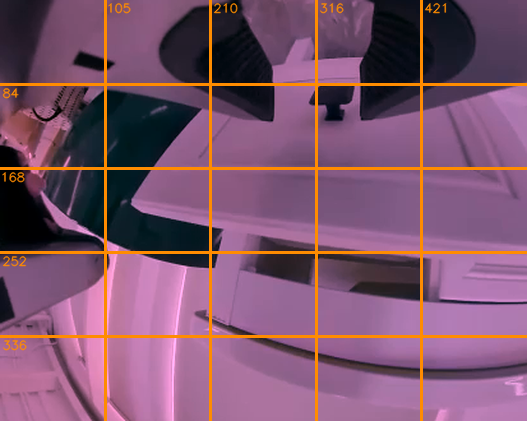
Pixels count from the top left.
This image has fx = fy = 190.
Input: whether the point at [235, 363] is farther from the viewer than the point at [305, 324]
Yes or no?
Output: yes
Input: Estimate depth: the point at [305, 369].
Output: The point at [305, 369] sits about 205 mm away.
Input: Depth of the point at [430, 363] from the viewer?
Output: Somewhere near 140 mm.
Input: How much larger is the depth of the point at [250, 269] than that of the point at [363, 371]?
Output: Depth difference is 144 mm.
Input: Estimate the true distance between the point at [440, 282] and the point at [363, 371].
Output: 149 mm or so.
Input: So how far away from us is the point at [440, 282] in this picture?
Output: Depth: 167 mm.
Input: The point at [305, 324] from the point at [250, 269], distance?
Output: Looks like 123 mm.
